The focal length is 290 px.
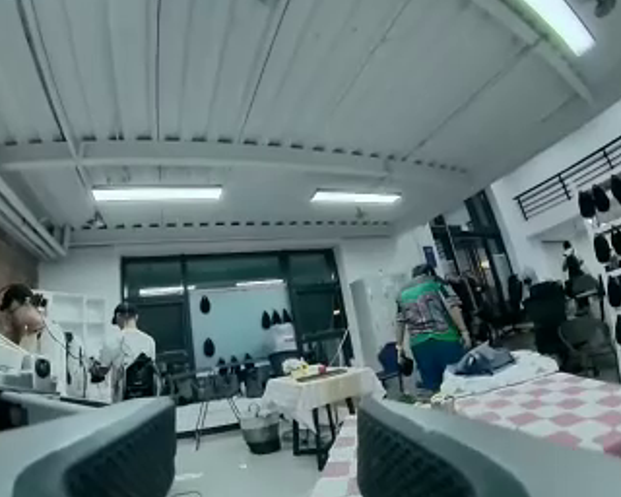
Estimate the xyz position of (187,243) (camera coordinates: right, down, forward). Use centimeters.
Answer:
(-171.5, -7.6, 384.7)

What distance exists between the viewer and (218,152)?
7.814 feet

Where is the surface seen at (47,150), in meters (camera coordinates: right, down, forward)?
(-2.074, -0.827, 1.726)

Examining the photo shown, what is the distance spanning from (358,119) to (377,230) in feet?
9.652

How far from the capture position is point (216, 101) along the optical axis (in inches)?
79.33

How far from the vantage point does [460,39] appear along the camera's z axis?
1866 millimetres

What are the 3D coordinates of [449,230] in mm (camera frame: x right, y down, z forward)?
(2985, -401, 6163)

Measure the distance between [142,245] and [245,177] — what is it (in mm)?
1798

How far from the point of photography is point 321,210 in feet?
14.253

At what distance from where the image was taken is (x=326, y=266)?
5076 millimetres

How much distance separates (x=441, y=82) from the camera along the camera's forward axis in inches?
90.02

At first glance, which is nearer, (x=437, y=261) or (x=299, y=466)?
(x=299, y=466)

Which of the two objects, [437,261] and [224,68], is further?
[437,261]

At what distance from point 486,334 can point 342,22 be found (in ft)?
18.499

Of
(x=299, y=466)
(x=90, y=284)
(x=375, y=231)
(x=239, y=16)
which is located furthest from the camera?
(x=375, y=231)

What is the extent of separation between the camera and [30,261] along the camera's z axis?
8.580 ft

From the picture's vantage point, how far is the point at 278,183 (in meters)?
3.365

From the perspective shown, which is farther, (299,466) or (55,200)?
(55,200)

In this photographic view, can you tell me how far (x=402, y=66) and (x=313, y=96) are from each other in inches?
28.77

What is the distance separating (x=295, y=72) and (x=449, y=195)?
3232 mm

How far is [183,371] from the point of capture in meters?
3.513

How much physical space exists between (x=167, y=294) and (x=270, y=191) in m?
2.062

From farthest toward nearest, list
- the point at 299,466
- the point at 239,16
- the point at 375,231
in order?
the point at 375,231 → the point at 299,466 → the point at 239,16
